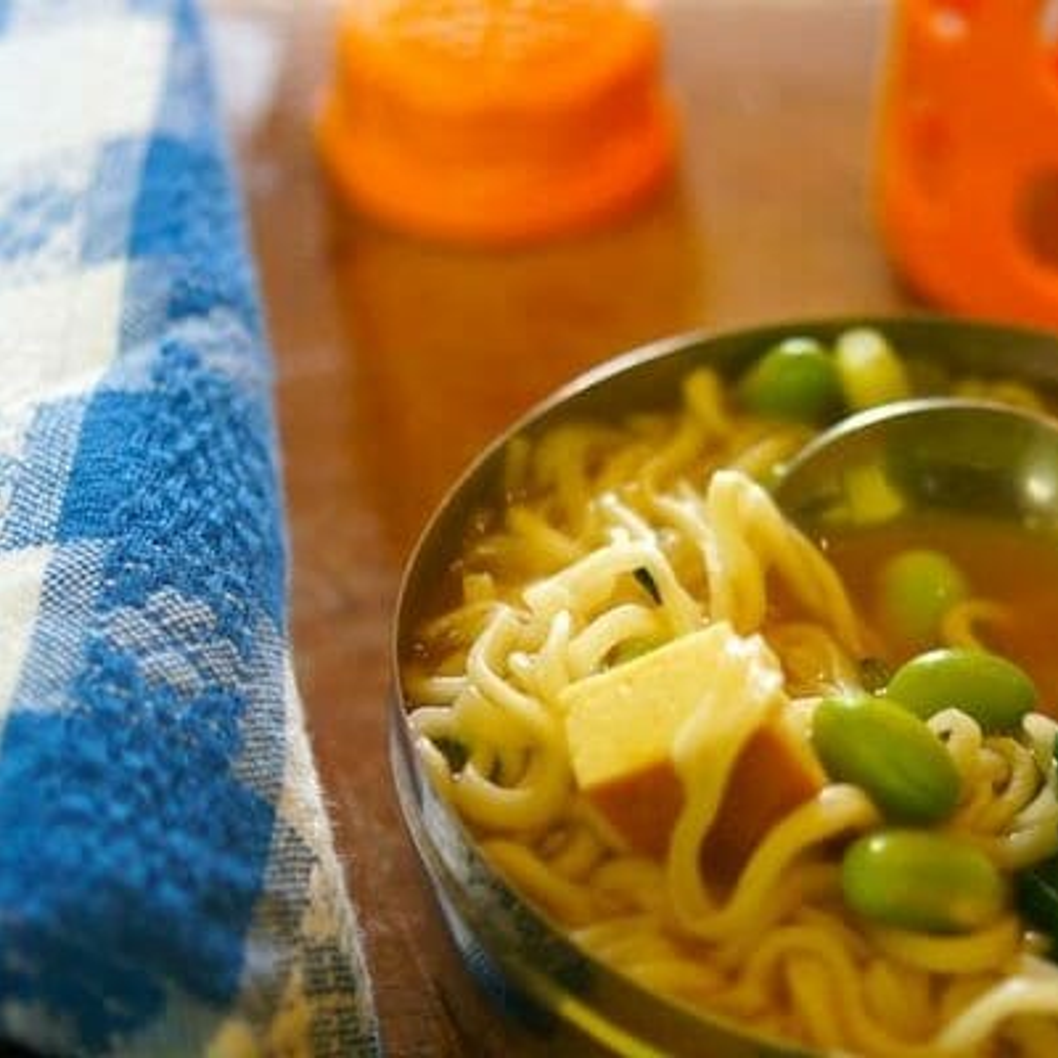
[INFO] camera depth of the green edamame bean at (921, 882) (cm): 29
[INFO] deeper object, the spot at pixel (530, 691) vs the spot at pixel (17, 162): spot at pixel (17, 162)
[INFO] the spot at pixel (908, 569) depth (from camera) (cm): 34
[INFO] spatial distance the spot at pixel (530, 691) to the green edamame bean at (921, 882) (cm): 5
[INFO] sensor-to-spot at pixel (38, 379) distance (cm): 32
[INFO] Distance (the spot at pixel (38, 379), the spot at pixel (908, 569)) (cm): 11
